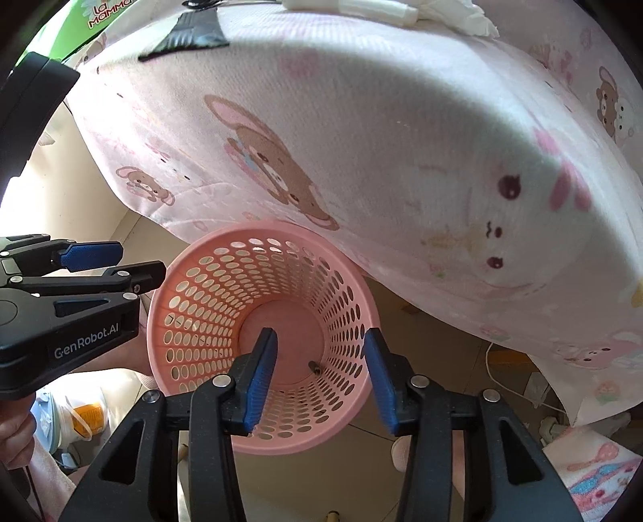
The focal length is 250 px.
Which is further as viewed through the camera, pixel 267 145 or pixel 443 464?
pixel 267 145

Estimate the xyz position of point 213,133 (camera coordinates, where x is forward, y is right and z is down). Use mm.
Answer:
(95, -51, -64)

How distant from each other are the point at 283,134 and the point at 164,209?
1.046 ft

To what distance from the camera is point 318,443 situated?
7.47 inches

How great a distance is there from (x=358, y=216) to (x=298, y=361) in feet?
1.223

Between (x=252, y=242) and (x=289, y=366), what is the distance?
24.8 cm

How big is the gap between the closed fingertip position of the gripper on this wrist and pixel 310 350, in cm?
31.7

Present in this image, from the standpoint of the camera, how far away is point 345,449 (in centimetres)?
37.4

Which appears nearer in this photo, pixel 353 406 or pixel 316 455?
pixel 353 406

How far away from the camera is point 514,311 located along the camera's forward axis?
0.283 feet

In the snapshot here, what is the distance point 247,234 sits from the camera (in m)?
0.263

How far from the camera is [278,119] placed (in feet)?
0.211

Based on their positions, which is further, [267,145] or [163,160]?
[163,160]

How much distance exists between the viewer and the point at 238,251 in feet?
0.944

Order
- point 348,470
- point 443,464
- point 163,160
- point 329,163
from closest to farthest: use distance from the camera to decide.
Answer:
point 443,464 → point 329,163 → point 163,160 → point 348,470

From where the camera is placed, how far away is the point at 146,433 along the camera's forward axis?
0.151 ft

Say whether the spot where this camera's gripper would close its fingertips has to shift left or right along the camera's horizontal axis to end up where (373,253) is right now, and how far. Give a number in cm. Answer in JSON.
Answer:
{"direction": "right", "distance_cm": 3.0}

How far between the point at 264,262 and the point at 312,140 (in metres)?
0.270

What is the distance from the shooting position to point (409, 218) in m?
0.079

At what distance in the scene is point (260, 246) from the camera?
287 millimetres

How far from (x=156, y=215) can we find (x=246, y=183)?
268 millimetres

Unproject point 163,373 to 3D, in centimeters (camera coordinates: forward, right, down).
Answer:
(20.8, -16.9, 11.0)

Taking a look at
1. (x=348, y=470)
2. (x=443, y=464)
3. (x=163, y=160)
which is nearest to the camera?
(x=443, y=464)

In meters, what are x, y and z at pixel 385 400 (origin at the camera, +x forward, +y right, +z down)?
(0.076, 0.022, 0.045)

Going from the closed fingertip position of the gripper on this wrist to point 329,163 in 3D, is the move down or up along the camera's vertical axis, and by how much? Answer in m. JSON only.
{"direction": "up", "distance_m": 0.071}

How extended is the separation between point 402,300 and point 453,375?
18.9cm

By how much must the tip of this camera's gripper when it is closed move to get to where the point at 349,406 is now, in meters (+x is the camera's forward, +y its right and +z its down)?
(0.076, 0.025, 0.091)
